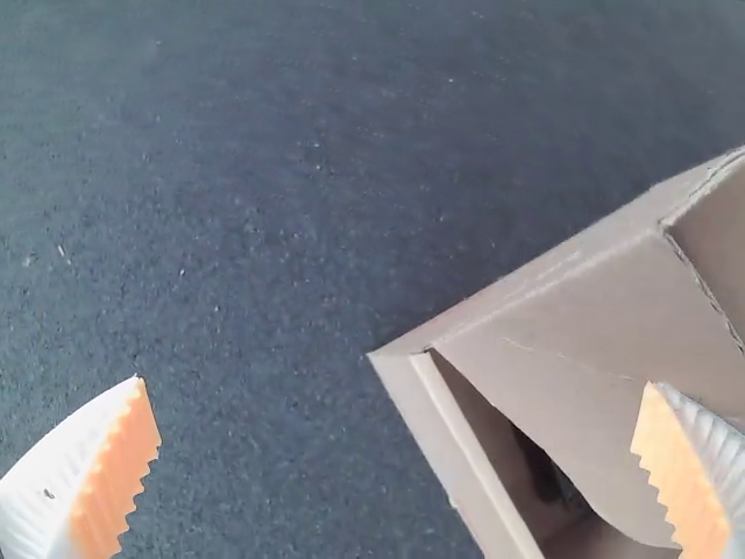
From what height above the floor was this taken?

about 276 millimetres

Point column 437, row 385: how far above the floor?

about 87 millimetres

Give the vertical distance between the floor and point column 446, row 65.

about 0 millimetres

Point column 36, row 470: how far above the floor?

about 171 millimetres

